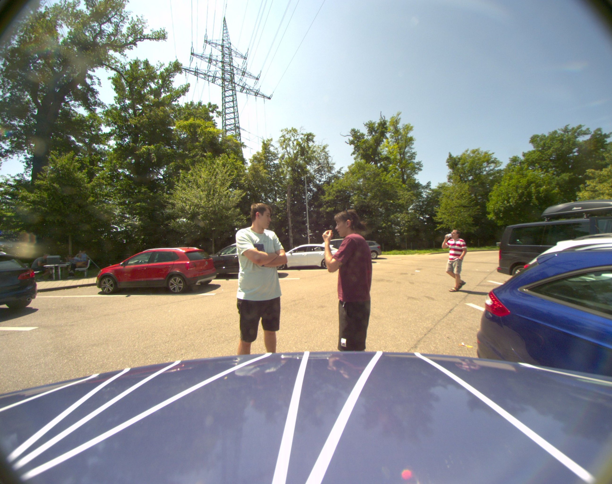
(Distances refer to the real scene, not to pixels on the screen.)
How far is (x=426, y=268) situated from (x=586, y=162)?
6124 centimetres

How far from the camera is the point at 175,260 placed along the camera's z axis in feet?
22.7

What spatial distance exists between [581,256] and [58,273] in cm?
1863

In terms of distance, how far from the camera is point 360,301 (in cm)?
186

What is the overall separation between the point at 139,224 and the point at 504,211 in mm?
39385

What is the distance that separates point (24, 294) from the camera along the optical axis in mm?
5412

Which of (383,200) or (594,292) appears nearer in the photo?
(594,292)

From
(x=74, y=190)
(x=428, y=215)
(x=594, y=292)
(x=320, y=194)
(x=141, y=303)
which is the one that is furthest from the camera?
(x=428, y=215)

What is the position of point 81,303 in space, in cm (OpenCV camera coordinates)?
(-698, 181, 665)

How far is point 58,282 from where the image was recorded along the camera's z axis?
994 cm

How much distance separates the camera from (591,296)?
1271 mm

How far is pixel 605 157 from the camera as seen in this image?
1393 cm

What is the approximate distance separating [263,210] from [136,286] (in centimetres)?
1883

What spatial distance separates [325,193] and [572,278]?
90.2 ft

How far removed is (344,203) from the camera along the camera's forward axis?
1244 inches

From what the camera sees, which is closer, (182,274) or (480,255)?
(182,274)

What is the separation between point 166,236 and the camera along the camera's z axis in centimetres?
2104

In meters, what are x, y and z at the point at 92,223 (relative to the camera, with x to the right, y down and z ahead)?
(-12.56, -1.20, 12.58)

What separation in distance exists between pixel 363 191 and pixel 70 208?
3022 cm

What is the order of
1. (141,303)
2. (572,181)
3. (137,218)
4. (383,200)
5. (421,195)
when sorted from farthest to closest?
(572,181) → (421,195) → (383,200) → (137,218) → (141,303)

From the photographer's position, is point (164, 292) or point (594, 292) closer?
point (594, 292)

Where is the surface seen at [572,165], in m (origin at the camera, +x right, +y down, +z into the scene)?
(55.04, -16.31, 44.52)

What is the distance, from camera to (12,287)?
5174 mm
